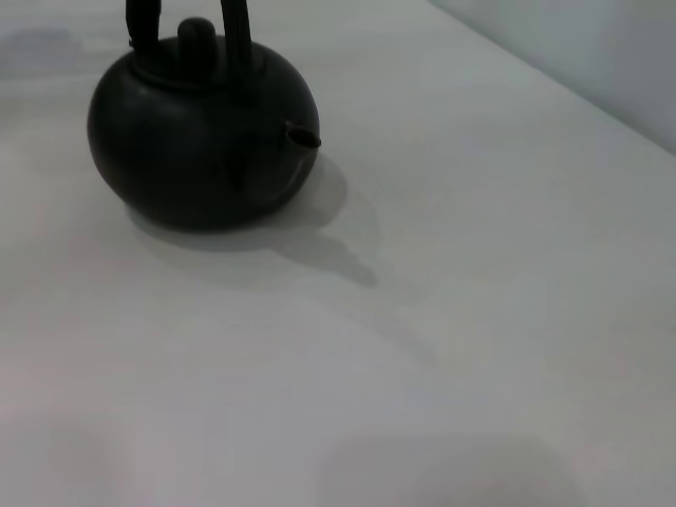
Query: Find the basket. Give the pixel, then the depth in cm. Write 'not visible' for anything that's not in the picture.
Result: not visible
